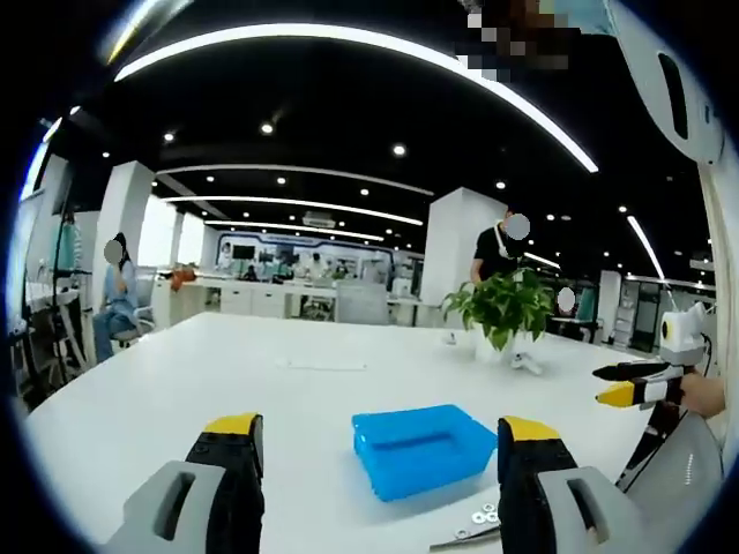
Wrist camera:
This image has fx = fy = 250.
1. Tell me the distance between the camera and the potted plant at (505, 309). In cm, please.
64.4
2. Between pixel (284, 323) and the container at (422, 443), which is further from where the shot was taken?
pixel (284, 323)
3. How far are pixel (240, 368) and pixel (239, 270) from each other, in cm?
525.6
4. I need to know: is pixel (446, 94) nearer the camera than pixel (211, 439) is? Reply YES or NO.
NO
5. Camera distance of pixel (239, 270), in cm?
478.0
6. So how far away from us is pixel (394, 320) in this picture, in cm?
400.8
